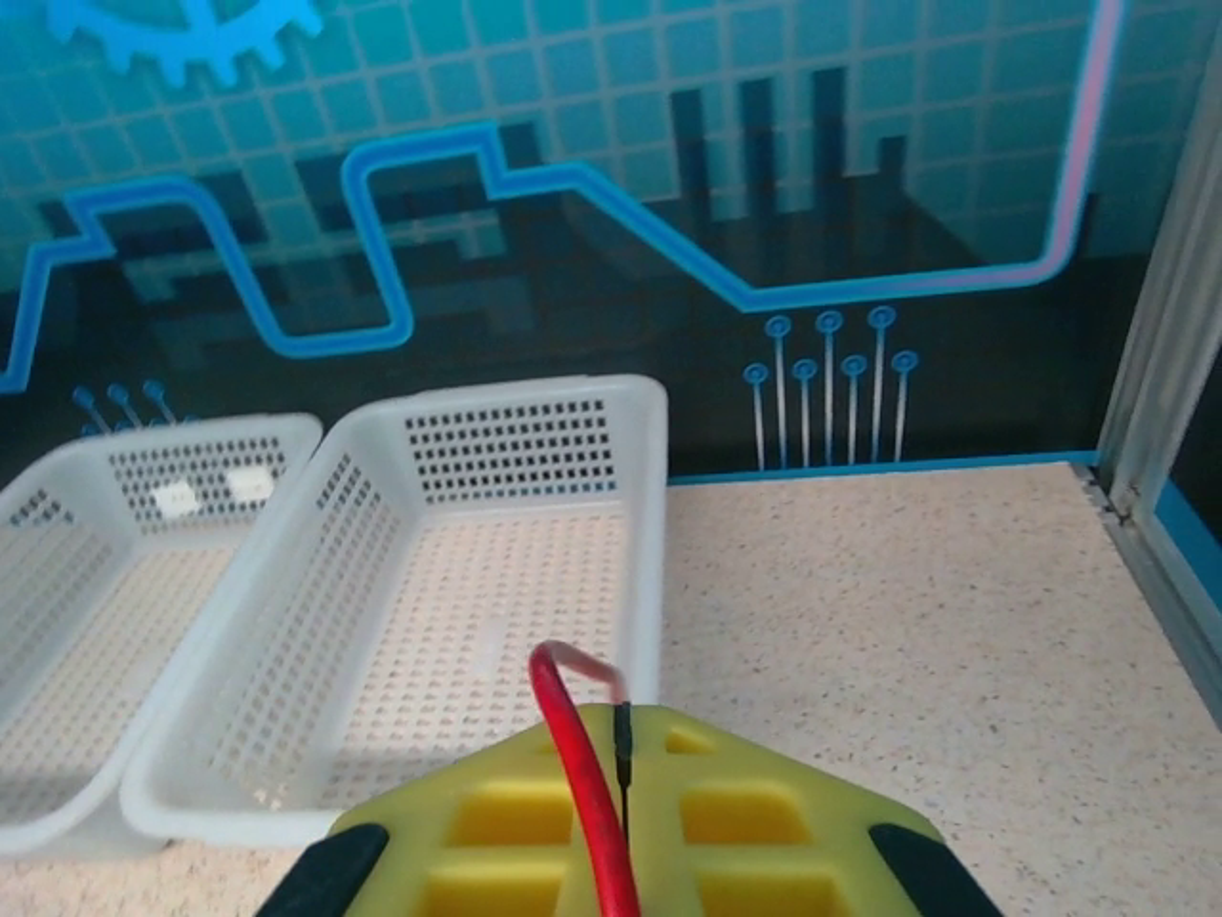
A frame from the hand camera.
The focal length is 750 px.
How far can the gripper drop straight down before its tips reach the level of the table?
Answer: The drop is 321mm.
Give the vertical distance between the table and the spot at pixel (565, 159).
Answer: It's 263mm up.
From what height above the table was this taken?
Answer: The camera is at 405mm.
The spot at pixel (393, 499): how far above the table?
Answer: Its height is 39mm.
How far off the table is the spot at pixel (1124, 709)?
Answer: It's 0mm up.
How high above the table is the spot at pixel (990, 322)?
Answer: Its height is 112mm.
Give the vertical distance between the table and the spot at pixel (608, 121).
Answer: It's 283mm up.
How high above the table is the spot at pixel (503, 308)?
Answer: It's 164mm up.
